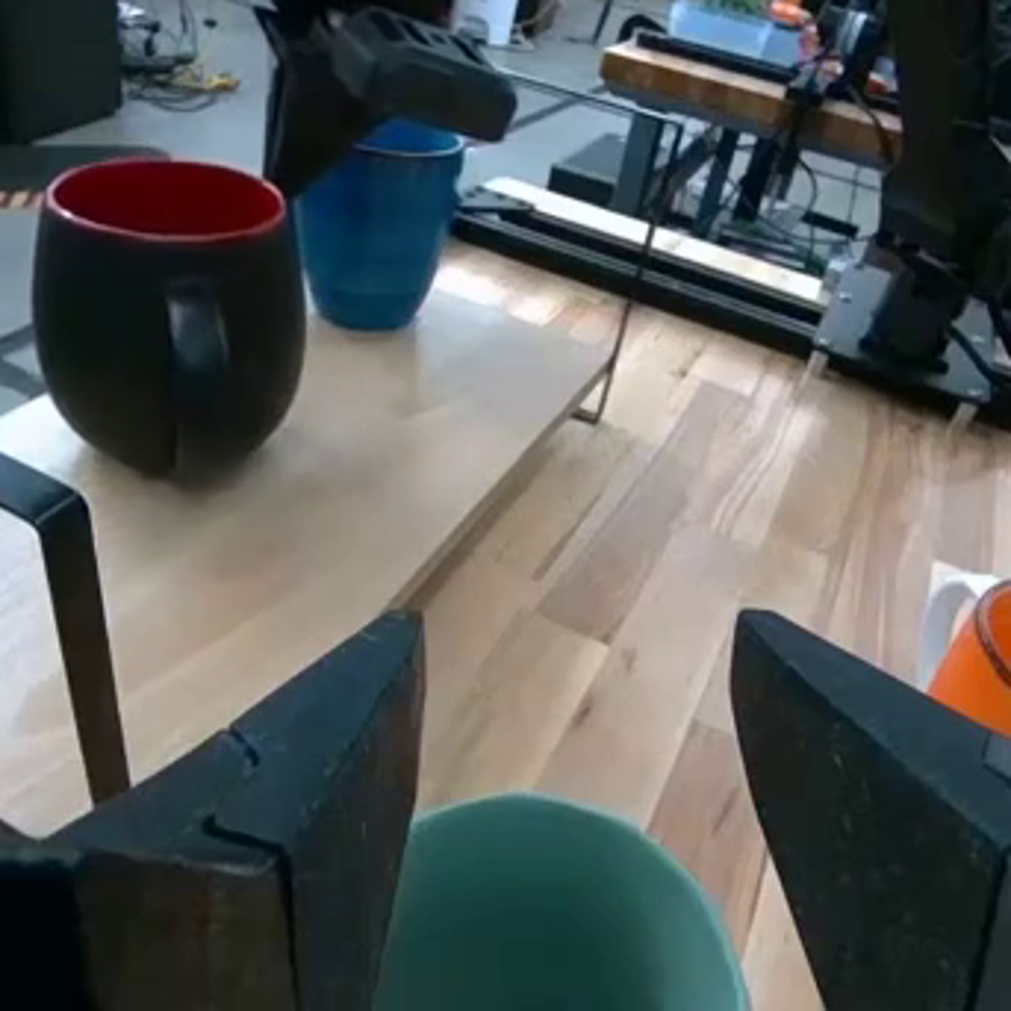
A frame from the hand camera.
Were the photo printed and hung upside down on a wall, which of the dark mug located at (166, 263) or the teal green ceramic mug located at (552, 918) would be seen nearer the floor? Return JSON. Answer: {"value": "the dark mug"}
If a banner gradually covered the image from the bottom up, which of the teal green ceramic mug located at (552, 918) or the dark mug located at (166, 263) would be hidden first? Return JSON. Answer: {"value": "the teal green ceramic mug"}
To widen the gap between the teal green ceramic mug located at (552, 918) and the dark mug located at (166, 263), which way in the picture should the teal green ceramic mug located at (552, 918) be slid, left or right? Return JSON. Answer: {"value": "right"}
To tow the dark mug located at (166, 263) farther from the teal green ceramic mug located at (552, 918), which way should the robot drag it, right or left? Return JSON. Answer: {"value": "left"}
